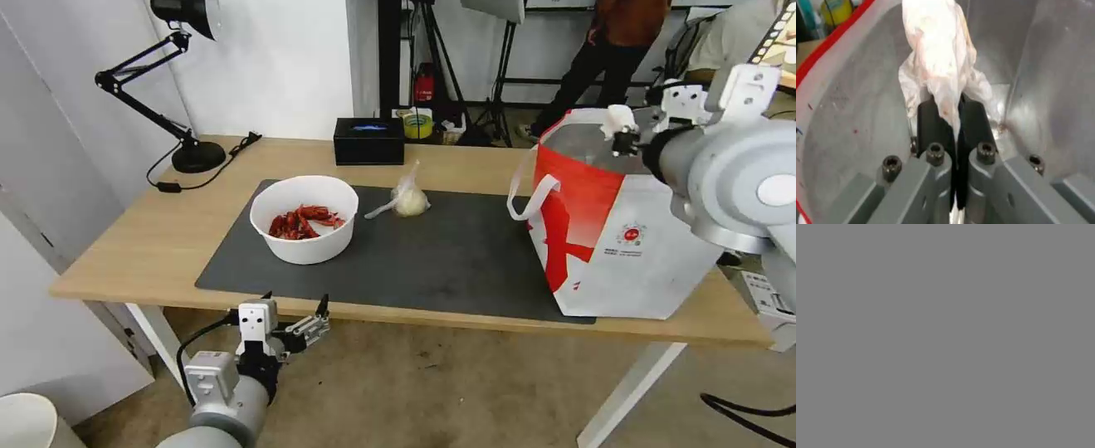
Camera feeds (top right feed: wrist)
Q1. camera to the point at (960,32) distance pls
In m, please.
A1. 0.123 m

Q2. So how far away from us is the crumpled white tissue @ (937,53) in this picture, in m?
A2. 0.116 m

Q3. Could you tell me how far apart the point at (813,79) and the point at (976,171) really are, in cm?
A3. 14.1 cm

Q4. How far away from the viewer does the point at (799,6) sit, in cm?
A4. 78.8 cm

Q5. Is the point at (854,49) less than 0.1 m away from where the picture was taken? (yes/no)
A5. no

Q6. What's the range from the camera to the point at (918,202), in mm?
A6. 74 mm

